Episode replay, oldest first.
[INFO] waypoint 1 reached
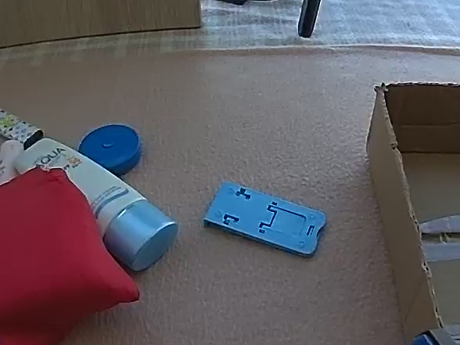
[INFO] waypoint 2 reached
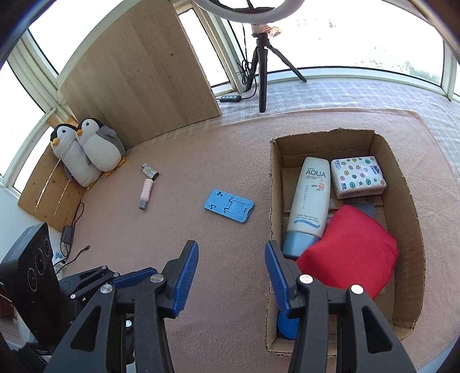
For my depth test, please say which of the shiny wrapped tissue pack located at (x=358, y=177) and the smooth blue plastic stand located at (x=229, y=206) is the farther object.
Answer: The smooth blue plastic stand
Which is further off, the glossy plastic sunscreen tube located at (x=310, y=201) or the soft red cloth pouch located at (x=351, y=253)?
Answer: The glossy plastic sunscreen tube
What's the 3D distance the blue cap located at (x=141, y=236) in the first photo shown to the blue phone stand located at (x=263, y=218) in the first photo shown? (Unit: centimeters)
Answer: 8.3 centimeters
